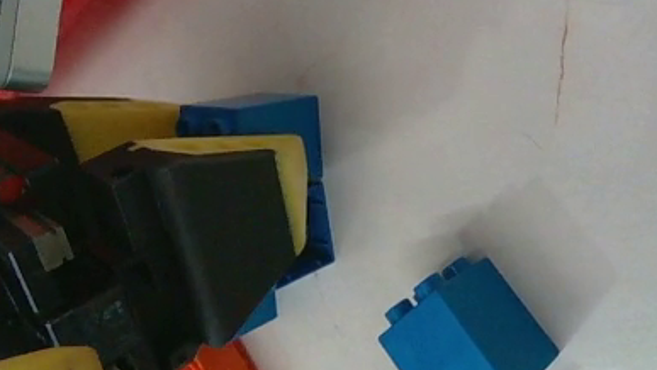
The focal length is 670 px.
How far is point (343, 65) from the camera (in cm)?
23.9
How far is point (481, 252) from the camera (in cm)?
22.0
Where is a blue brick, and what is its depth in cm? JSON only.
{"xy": [257, 114], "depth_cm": 23.0}
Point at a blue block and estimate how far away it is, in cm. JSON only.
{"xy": [469, 347], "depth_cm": 19.1}
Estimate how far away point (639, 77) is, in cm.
18.2
